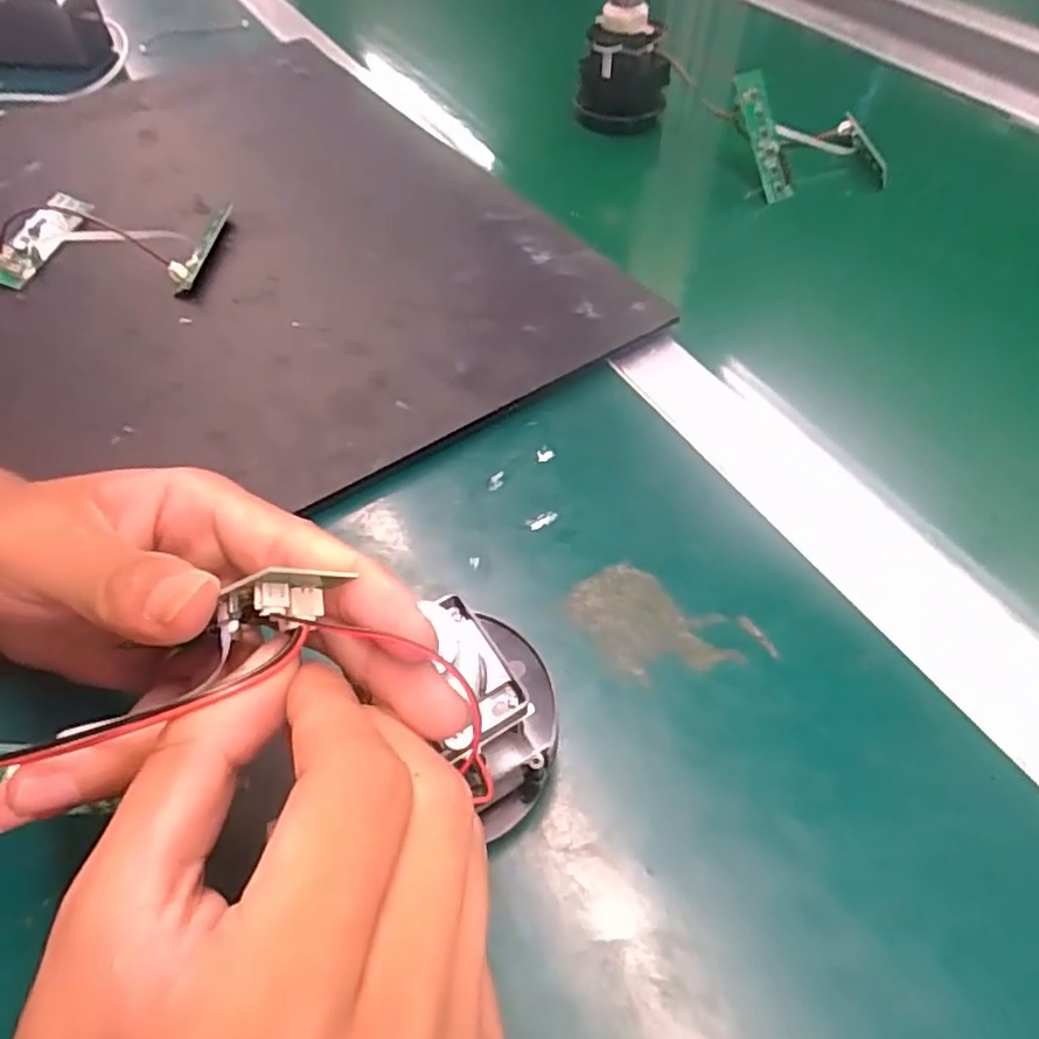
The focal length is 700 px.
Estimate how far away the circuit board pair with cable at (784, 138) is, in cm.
47.1
